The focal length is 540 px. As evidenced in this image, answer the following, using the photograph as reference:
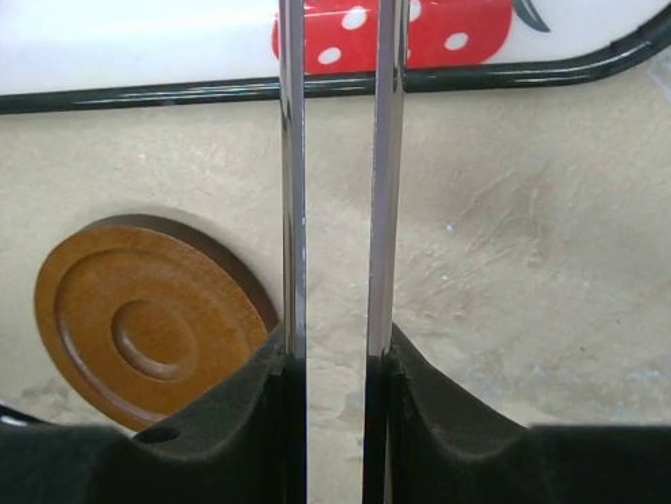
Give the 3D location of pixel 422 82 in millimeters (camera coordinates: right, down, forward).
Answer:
(25, -49, 157)

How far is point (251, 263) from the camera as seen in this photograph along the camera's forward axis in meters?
0.213

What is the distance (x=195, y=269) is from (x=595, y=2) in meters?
0.157

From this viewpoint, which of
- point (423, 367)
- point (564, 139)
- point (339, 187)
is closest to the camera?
point (423, 367)

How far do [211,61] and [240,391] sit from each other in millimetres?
120

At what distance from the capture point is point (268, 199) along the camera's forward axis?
7.88 inches

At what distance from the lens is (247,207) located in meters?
0.204

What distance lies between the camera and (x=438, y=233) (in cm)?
19.3

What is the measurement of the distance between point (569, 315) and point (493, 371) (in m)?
0.038

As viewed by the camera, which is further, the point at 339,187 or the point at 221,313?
the point at 221,313

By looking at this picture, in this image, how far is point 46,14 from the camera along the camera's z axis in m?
0.184

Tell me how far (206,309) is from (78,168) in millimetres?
74

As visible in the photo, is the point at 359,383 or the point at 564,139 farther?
the point at 359,383

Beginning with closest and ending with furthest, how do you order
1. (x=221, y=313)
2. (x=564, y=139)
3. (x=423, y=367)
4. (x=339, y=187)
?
(x=423, y=367), (x=564, y=139), (x=339, y=187), (x=221, y=313)

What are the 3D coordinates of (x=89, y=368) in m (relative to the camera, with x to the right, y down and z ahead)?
(-0.112, 0.053, 0.242)

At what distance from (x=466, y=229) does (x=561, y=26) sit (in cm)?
7.0

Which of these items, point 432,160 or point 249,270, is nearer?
point 432,160

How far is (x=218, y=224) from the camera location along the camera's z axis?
0.209 m

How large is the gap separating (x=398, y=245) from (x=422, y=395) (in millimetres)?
111

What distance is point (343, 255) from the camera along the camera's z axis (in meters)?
0.204

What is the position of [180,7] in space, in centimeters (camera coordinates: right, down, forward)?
(-5.0, -7.8, 17.4)

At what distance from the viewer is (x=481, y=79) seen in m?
0.153

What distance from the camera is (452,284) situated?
0.656 feet
